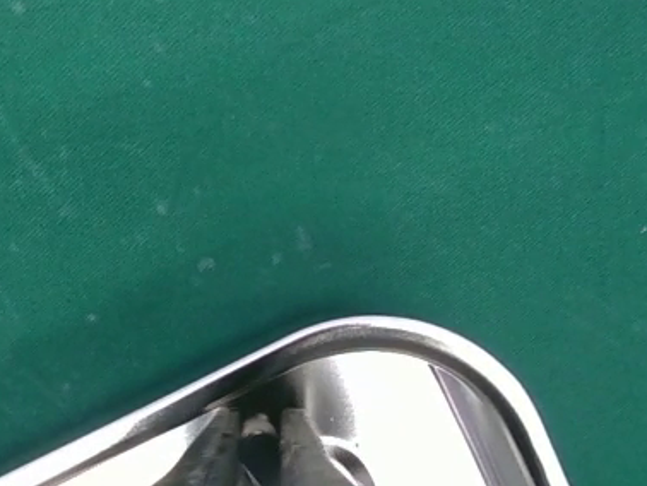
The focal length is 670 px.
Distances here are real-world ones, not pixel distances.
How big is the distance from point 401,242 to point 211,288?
0.132ft

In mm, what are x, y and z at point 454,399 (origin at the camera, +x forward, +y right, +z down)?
(143, 28, 34)

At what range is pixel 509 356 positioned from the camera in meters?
0.142

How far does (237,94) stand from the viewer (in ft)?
0.434

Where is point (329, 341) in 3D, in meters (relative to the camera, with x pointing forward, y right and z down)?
(0.139, 0.001, 0.021)

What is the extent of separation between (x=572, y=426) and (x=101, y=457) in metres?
0.104

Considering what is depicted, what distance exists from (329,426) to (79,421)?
54 mm

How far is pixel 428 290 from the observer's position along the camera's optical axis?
0.456ft

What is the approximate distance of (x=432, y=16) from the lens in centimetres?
13.2

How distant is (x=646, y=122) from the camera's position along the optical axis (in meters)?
0.136

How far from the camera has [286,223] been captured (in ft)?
0.447

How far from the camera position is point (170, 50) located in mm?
131

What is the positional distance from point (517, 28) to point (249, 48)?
52 mm

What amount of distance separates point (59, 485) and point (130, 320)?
42mm

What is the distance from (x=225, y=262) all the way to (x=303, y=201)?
0.80 inches

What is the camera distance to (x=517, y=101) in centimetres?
13.5

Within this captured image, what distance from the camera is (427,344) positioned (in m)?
0.140

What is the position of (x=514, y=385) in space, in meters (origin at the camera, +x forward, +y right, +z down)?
(0.140, 0.040, 0.030)
